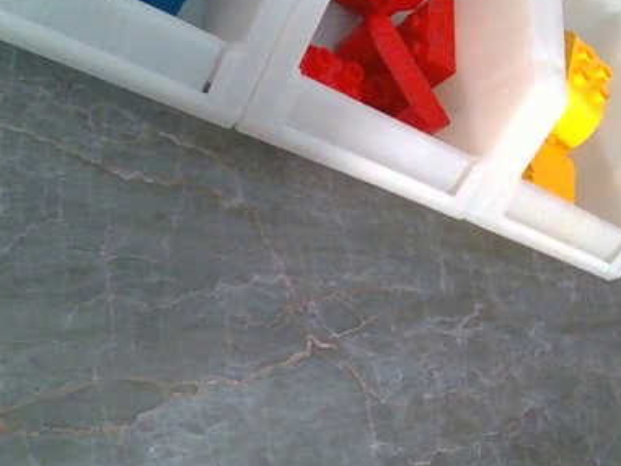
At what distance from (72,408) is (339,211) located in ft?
0.474

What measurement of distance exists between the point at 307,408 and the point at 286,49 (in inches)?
5.46

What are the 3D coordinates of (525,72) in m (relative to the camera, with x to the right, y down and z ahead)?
(0.095, -0.070, 0.283)

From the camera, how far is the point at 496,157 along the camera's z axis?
0.942ft

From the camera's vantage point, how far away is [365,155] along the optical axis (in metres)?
0.269

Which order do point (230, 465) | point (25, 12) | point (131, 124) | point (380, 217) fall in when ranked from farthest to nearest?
point (380, 217), point (131, 124), point (230, 465), point (25, 12)

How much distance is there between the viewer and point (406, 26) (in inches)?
12.86

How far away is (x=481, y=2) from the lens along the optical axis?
0.325 m

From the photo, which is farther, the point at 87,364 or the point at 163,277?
the point at 163,277

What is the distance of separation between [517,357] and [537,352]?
18mm

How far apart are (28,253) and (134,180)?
0.160ft

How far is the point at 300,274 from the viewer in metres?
0.277

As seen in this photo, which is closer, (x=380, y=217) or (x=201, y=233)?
(x=201, y=233)

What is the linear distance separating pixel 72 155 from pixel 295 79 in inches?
3.38

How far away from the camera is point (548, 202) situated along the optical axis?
1.030 ft

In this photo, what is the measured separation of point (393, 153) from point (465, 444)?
0.142 metres

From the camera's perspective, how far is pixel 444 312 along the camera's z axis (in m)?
0.315

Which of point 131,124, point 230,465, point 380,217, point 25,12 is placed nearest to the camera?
point 25,12

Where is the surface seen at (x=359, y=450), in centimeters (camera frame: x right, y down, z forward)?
(2.1, 9.2, 26.4)

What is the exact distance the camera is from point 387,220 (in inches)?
12.35

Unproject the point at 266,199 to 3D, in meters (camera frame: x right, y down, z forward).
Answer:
(-0.019, -0.014, 0.280)

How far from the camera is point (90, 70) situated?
0.735 feet
